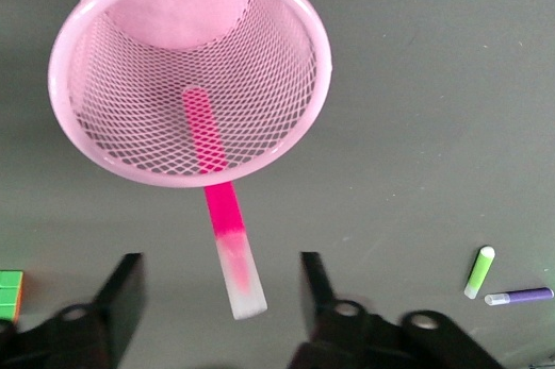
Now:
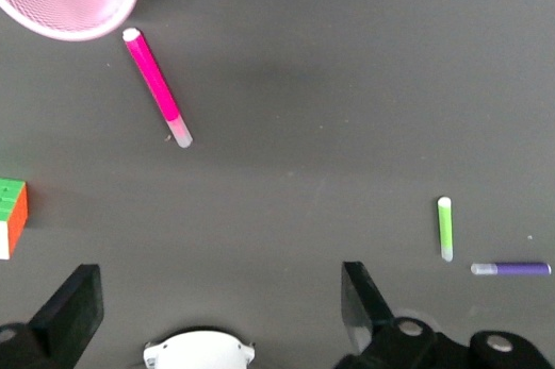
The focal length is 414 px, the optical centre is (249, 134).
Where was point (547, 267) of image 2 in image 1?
[550, 292]
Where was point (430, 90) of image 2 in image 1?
[516, 156]
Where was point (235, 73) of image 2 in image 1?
[317, 147]
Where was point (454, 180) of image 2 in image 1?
[502, 232]
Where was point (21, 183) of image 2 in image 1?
[18, 275]
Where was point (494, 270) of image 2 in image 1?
[507, 300]
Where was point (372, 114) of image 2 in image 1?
[450, 180]
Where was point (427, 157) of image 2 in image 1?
[487, 215]
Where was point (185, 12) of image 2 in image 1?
hidden
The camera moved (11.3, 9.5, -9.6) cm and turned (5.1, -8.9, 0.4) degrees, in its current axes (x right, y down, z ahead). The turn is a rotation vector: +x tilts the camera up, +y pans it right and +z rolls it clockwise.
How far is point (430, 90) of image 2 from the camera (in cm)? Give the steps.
Same point in image 1: (516, 156)
Lens distortion: small
Without the rotation = (516, 156) rotated by (-5.1, 8.9, -0.4) degrees = (622, 196)
Shift in x = 622 - 430 = 192 px
Pixels from centre = 622 - 249 = 373 px
Depth = (focal length * move right - pixels from centre * move ahead) / shift = (414 * 11.3 - 373 * (-9.6)) / 192 = (4678.2 - (-3580.8)) / 192 = 8259 / 192 = 43.0 cm
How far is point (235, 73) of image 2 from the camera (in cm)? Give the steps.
Same point in image 1: (317, 147)
Lens distortion: small
Without the rotation = (317, 147) rotated by (-5.1, 8.9, -0.4) degrees = (386, 185)
Shift in x = 386 - 235 = 151 px
Pixels from centre = 386 - 249 = 137 px
Depth = (focal length * move right - pixels from centre * move ahead) / shift = (414 * 11.3 - 137 * (-9.6)) / 151 = (4678.2 - (-1315.2)) / 151 = 5993.4 / 151 = 39.7 cm
